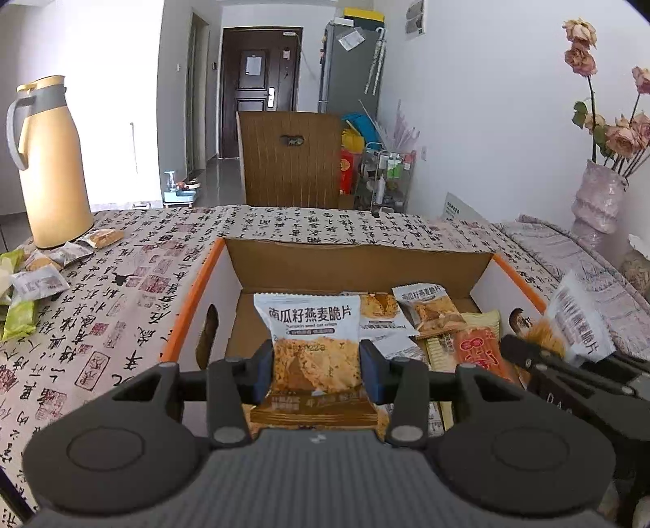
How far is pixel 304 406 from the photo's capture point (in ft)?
0.426

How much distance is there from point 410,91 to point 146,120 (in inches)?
83.37

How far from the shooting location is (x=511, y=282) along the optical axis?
29.6cm

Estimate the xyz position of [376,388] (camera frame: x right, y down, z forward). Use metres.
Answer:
(0.019, 0.039, 0.096)

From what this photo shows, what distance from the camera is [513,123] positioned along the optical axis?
89.5cm

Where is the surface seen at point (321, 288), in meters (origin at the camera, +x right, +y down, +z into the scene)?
(0.002, 0.019, 0.342)

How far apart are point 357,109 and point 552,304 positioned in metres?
2.933

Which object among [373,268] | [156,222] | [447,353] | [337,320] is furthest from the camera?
[156,222]

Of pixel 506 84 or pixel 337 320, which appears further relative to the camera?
pixel 506 84

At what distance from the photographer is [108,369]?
0.221 meters

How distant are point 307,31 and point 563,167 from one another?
4212mm

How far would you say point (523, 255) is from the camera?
50.6cm

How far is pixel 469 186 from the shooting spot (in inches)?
49.66

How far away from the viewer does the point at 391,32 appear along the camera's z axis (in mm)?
2038

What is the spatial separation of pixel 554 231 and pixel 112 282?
908 mm

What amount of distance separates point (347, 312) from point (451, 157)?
1.537 meters

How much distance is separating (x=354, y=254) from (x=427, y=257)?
0.279 ft

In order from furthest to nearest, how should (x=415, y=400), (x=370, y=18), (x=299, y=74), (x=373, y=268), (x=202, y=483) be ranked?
1. (x=299, y=74)
2. (x=370, y=18)
3. (x=373, y=268)
4. (x=415, y=400)
5. (x=202, y=483)

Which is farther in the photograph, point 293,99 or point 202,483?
point 293,99

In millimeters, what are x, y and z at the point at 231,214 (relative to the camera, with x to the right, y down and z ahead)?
(-158, -103, 521)

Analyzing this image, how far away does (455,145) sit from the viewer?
1.349 m

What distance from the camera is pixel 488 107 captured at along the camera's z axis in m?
1.033
